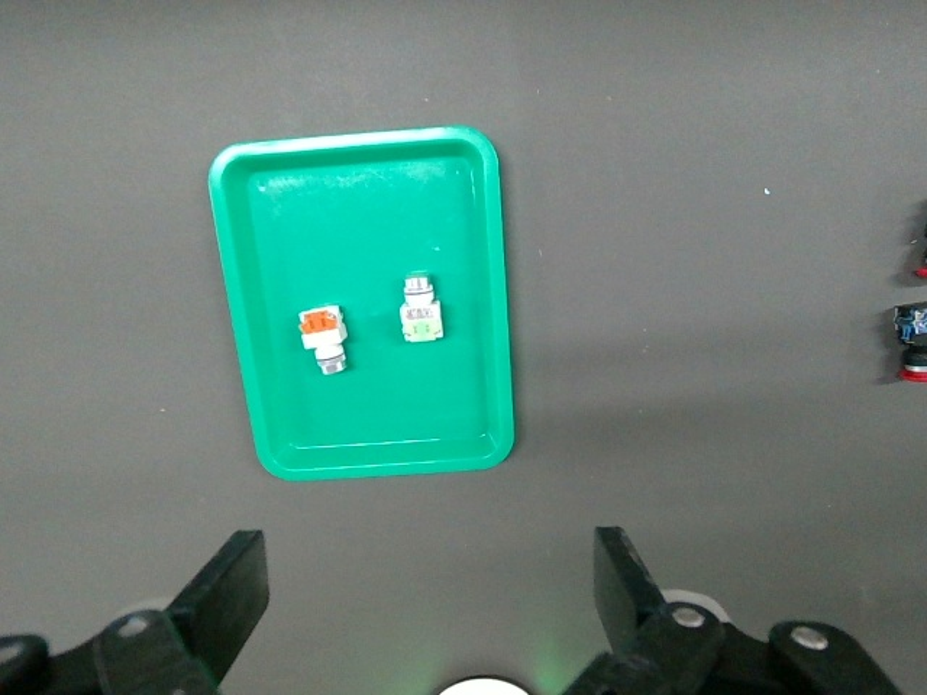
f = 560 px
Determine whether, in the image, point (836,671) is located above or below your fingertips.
below
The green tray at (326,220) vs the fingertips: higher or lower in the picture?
higher
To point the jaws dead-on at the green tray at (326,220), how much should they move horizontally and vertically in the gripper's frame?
left by 5.0 inches; up by 6.2 inches
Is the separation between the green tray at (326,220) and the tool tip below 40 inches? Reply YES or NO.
YES
